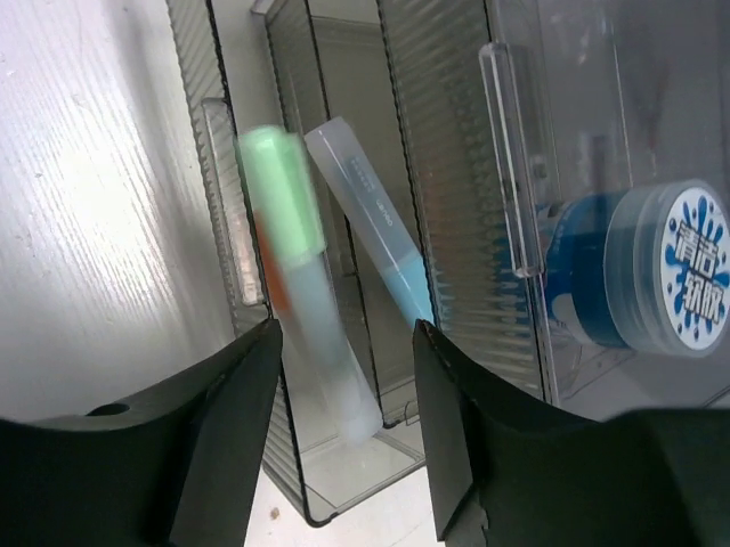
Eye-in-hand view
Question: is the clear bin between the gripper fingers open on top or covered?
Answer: Open on top

Question: camera to the spot @ <639, 268> distance pls
Report lengths in cm.
Answer: 14.8 cm

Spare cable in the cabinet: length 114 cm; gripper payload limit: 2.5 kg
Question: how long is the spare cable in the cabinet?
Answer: 114 cm

Question: For this photo, is the point at <119, 198> or the point at <469, 31> closer to the camera?
Answer: the point at <469, 31>

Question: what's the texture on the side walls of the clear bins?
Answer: They have a ribbed texture of parallel ridges.

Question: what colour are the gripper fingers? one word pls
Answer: Black

